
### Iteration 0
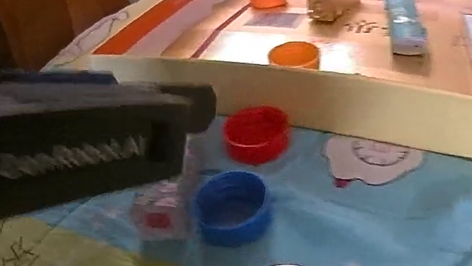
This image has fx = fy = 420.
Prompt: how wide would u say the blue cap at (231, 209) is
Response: 29 mm.


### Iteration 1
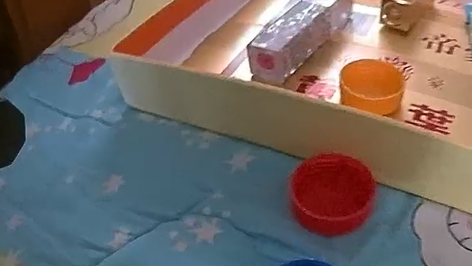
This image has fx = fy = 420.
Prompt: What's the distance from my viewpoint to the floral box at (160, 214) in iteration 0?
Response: 154 mm.

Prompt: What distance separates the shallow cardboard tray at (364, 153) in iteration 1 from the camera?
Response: 151 mm.

